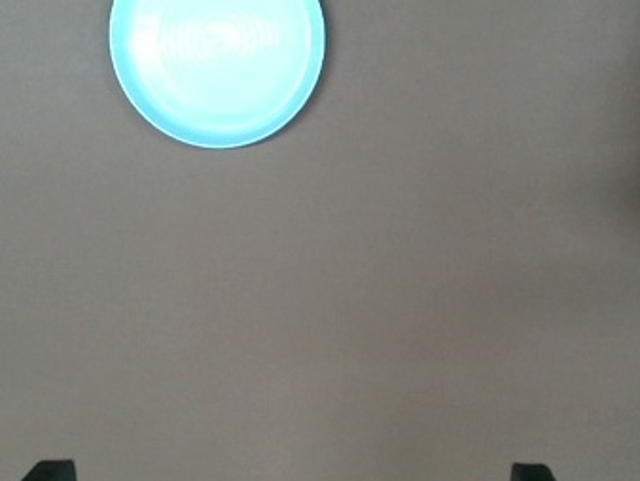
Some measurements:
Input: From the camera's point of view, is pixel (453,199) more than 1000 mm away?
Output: no
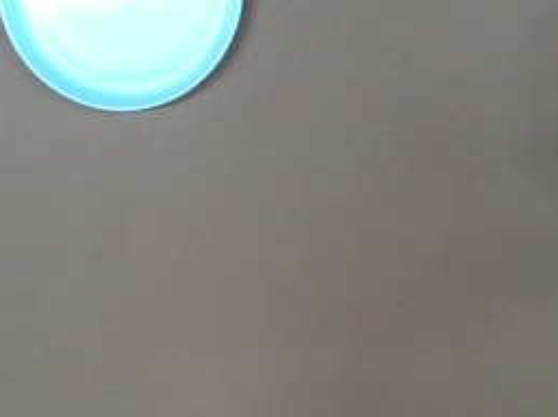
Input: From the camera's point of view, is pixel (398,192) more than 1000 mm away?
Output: no
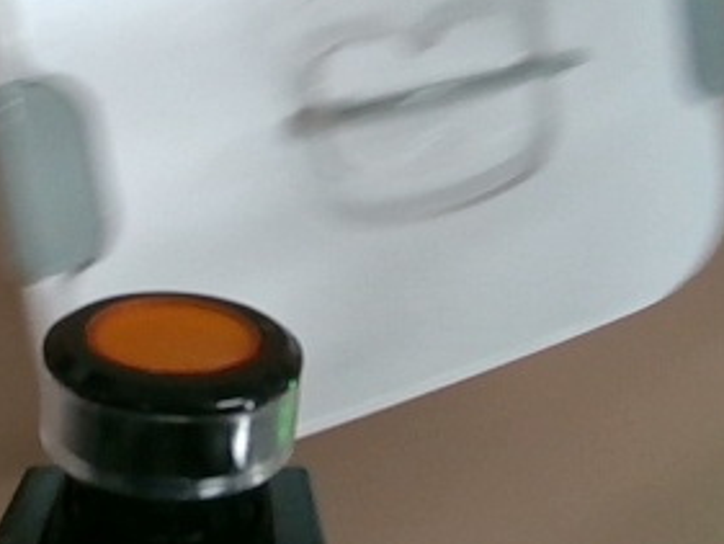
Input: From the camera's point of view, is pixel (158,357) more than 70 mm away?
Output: yes
